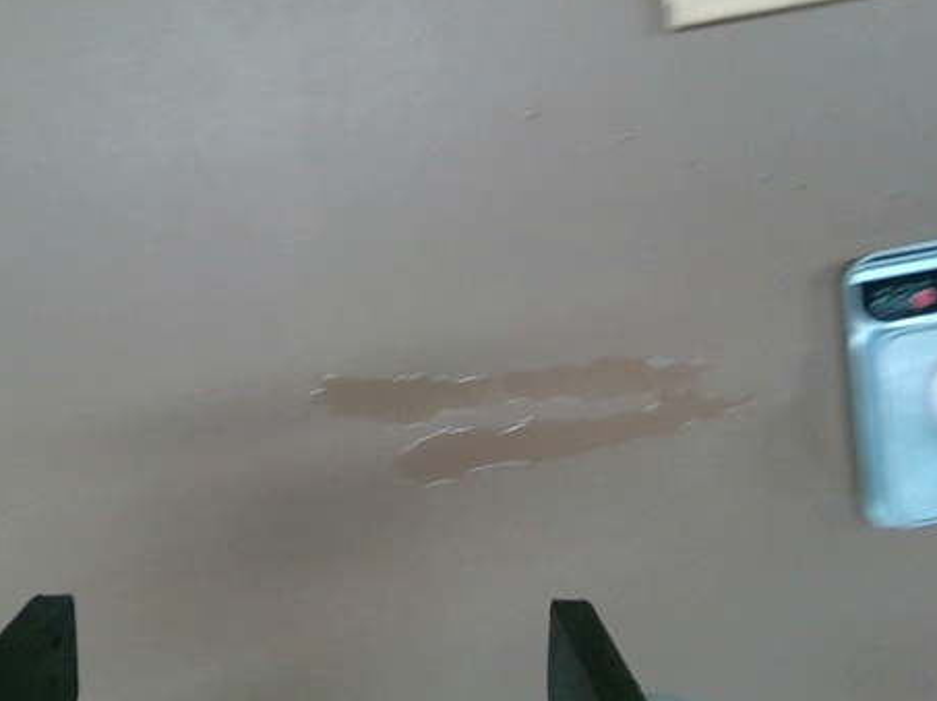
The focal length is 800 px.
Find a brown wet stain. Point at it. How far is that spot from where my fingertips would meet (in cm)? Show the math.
Where the fingertips would meet: pixel (316, 618), depth: about 16.4 cm
Brown wet stain: pixel (408, 398), depth: about 57.0 cm
Ahead = object depth - fingertip depth = 57.0 - 16.4 = 40.6 cm
Right of the fingertips: about 4.0 cm
Down from the fingertips: about -0.3 cm
Straight-line distance = sqrt(ahead^2 + right^2 + down^2) = sqrt(40.6^2 + 4.0^2 + (-0.3)^2) = 40.8 cm
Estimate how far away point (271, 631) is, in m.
0.589
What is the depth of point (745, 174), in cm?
56.2
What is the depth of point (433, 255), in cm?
55.7
